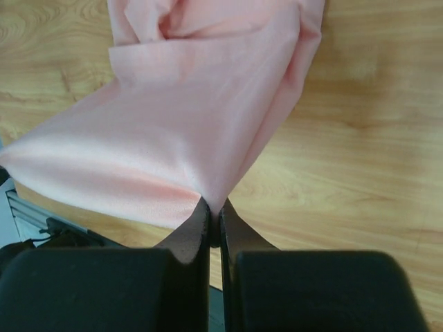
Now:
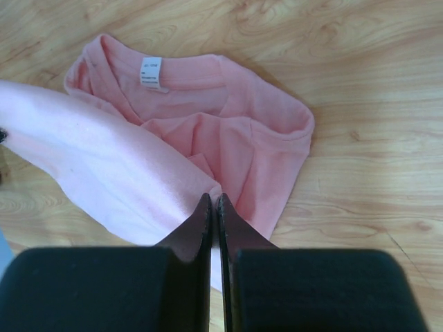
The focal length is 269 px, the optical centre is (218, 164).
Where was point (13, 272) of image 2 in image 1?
on the gripper
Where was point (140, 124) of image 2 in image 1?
out of view
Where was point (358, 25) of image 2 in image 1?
out of view
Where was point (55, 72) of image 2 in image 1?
out of view
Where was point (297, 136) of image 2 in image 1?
out of view
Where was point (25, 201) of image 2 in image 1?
[15, 24]
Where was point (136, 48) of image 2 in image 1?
out of view
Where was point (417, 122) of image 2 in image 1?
out of view
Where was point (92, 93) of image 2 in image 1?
out of view
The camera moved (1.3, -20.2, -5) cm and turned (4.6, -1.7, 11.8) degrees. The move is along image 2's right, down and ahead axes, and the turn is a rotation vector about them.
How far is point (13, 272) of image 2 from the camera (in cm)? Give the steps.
Same point in image 1: it moves with the camera, so can't triangulate
Estimated depth ≈ 3.2 cm
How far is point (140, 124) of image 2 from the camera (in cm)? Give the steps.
Same point in image 1: out of view, so can't triangulate
Estimated depth ≈ 28.1 cm
